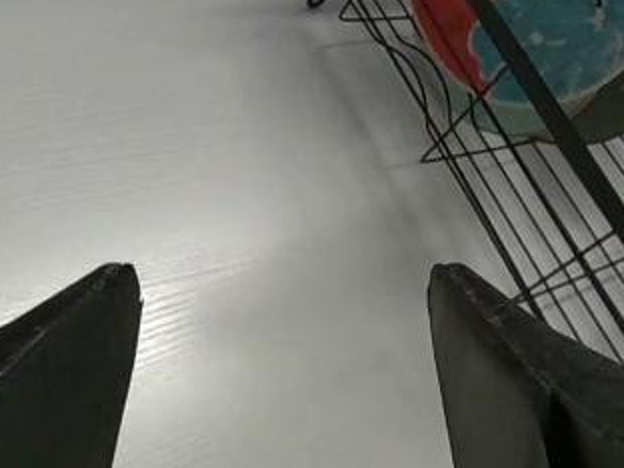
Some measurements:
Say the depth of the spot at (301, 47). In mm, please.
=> approx. 591 millimeters
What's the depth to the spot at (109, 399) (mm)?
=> approx. 129 millimeters
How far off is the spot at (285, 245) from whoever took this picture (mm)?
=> approx. 494 millimeters
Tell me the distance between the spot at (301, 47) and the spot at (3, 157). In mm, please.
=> approx. 247 millimeters
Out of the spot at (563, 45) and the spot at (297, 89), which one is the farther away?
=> the spot at (297, 89)
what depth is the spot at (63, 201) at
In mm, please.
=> approx. 441 millimeters
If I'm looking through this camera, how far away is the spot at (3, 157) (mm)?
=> approx. 437 millimeters
